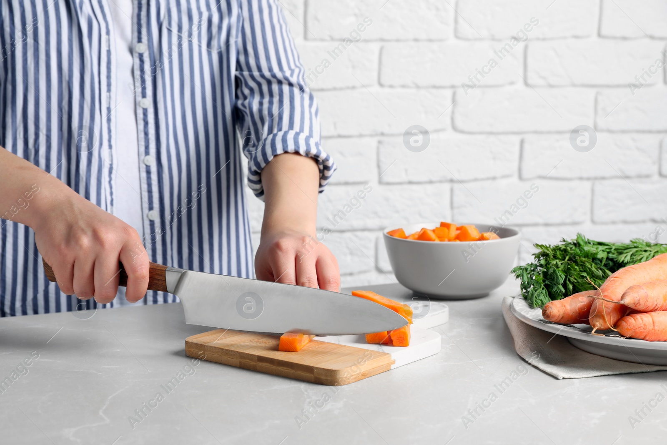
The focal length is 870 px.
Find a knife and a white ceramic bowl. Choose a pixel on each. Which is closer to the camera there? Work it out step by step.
Knife: at (264, 304), depth ≈ 78.4 cm
White ceramic bowl: at (453, 263), depth ≈ 92.0 cm
Depths: 78.4 < 92.0
Closer: knife
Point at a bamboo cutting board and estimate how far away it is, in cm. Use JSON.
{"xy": [313, 355], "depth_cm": 74.9}
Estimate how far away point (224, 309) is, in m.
0.80
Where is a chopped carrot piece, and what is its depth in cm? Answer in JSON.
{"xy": [386, 303], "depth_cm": 81.1}
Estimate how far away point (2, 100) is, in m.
1.01
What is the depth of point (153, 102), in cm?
104.8
